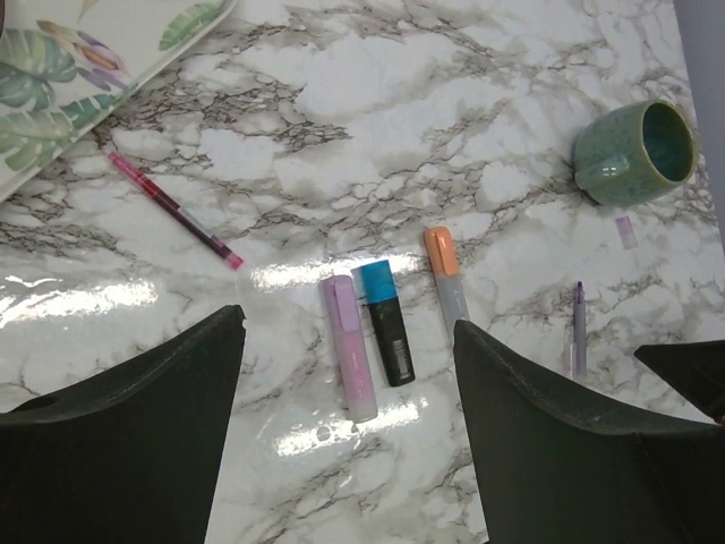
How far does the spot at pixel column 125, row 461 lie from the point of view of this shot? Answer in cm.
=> 8.3
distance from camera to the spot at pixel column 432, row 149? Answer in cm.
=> 42.5
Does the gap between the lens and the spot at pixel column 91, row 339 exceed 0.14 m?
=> yes
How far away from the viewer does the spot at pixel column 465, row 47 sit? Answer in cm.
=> 45.9
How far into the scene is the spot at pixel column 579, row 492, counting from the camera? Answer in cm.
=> 6.5
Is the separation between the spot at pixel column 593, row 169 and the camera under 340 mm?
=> no
